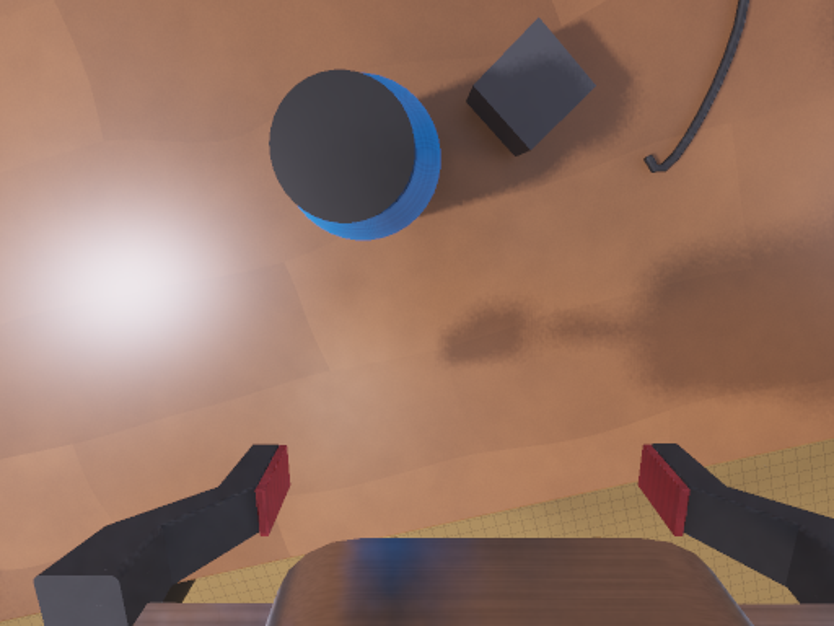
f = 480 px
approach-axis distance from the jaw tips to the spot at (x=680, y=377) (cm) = 7.6
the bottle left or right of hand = left
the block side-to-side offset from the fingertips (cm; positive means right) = 2.4
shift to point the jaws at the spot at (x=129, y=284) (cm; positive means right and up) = (-13.8, 3.8)
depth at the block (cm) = 16.1
